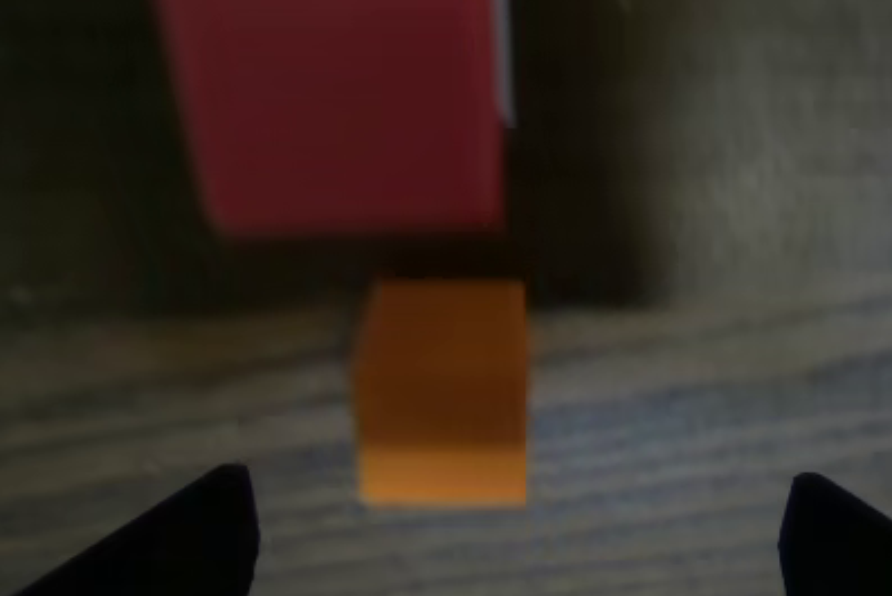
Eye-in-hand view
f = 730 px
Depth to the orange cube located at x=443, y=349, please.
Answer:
10.8 cm
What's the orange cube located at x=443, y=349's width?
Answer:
2.4 cm
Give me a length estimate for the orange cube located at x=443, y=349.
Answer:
3.6 cm
